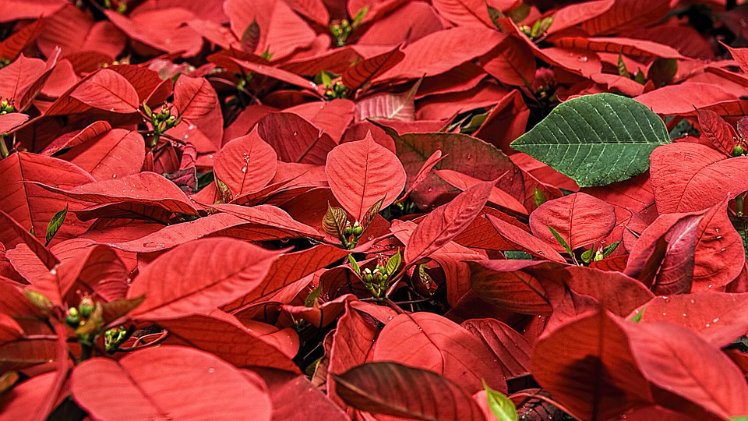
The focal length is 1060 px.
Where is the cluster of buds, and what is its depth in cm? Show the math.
Location: (86, 320)
Opposite edges: (84, 342), (86, 297)
Apparent span = √((86 - 84)² + (342 - 297)²) = 45 px
Real span ≈ 2.2 cm
Depth = focal length · real span / apparent span = 1060 · 2.2 / 45 = 51.8 cm
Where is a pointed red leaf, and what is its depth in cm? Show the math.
Location: (132, 192)
Opposite edges: (37, 183), (189, 200)
Apparent span = √((189 - 37)² + (200 - 183)²) = 153 px
Real span ≈ 9.3 cm
Depth = focal length · real span / apparent span = 1060 · 9.3 / 153 = 64.4 cm
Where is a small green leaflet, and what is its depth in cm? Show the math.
Location: (595, 138)
Opposite edges: (511, 144), (667, 133)
Apparent span = √((667 - 511)² + (144 - 133)²) = 156 px
Real span ≈ 10.3 cm
Depth = focal length · real span / apparent span = 1060 · 10.3 / 156 = 70.0 cm
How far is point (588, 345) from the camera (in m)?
0.495
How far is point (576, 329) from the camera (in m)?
0.489
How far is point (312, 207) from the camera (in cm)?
66.5
